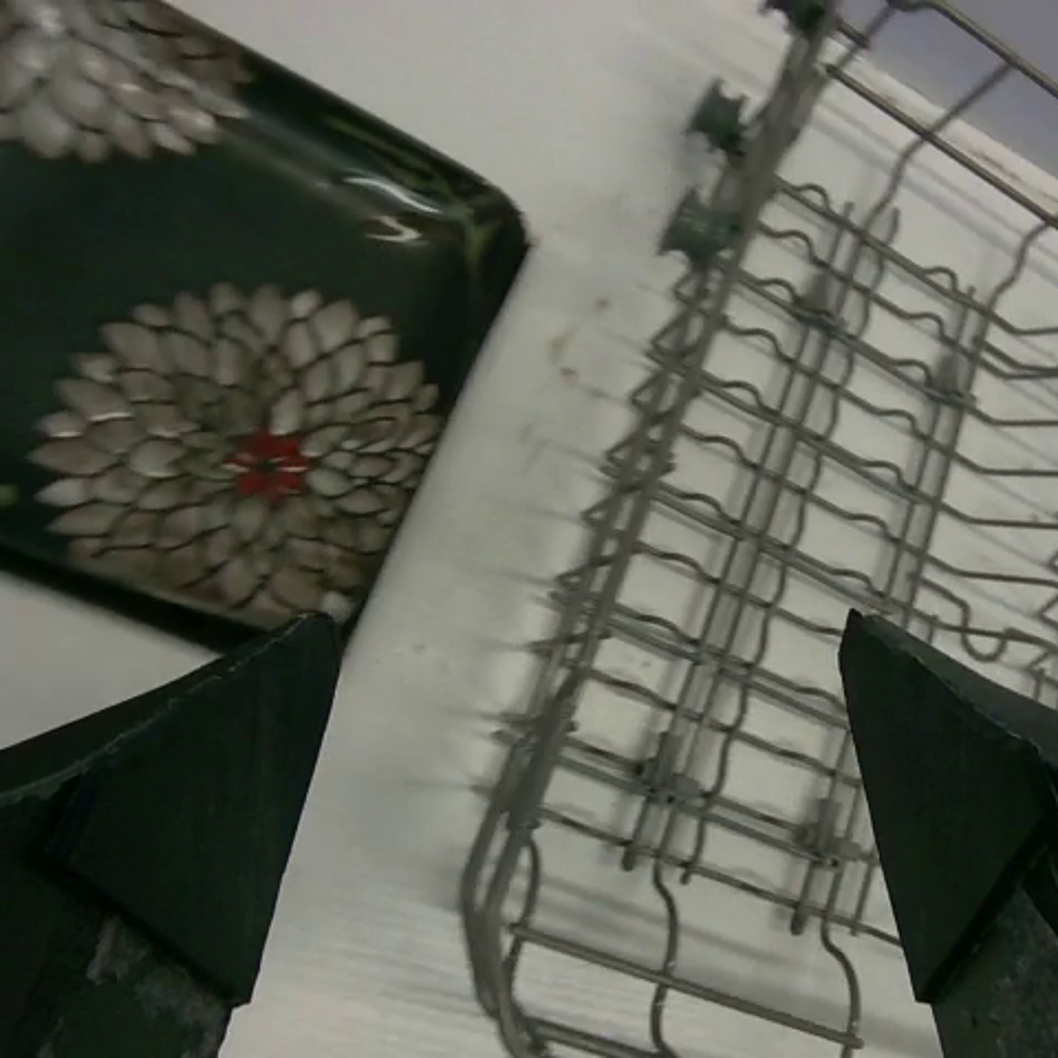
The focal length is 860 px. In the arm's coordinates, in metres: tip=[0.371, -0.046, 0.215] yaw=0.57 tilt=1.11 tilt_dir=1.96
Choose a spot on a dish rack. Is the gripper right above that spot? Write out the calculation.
Dish rack: pixel (975, 424)
Spot straight below the gripper: (417, 715)
Error right in the picture ≈ 0.274 m
Error up in the picture ≈ 0.152 m
Picture right, in the arm's axes = (cos(yaw), sin(yaw)) = (cos(0.57), sin(0.57)) = (0.842, 0.540)
Picture up, in the arm's axes = (-sin(yaw), cos(yaw)) = (-0.540, 0.842)
Move = error right × picture right + error up × picture up = 0.274 × (0.842, 0.540) + 0.152 × (-0.540, 0.842) = (0.149, 0.276) m
Goal = tip + move = (0.371, -0.046) + (0.149, 0.276) = (0.520, 0.230) m
Distance to move = √(0.149² + 0.276²) = 0.314 m
Lined up (within 0.02 m)? 0.314 ≥ 0.02, so no
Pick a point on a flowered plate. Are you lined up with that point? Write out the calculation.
Flowered plate: pixel (206, 296)
Spot straight below the gripper: (417, 715)
Error right in the picture ≈ -0.089 m
Error up in the picture ≈ 0.146 m
Picture right, in the arm's axes = (cos(yaw), sin(yaw)) = (cos(0.57), sin(0.57)) = (0.842, 0.540)
Picture up, in the arm's axes = (-sin(yaw), cos(yaw)) = (-0.540, 0.842)
Move = error right × picture right + error up × picture up = -0.089 × (0.842, 0.540) + 0.146 × (-0.540, 0.842) = (-0.154, 0.075) m
Goal = tip + move = (0.371, -0.046) + (-0.154, 0.075) = (0.217, 0.029) m
Distance to move = √((-0.154)² + 0.075²) = 0.171 m
Lined up (within 0.02 m)? 0.171 ≥ 0.02, so no
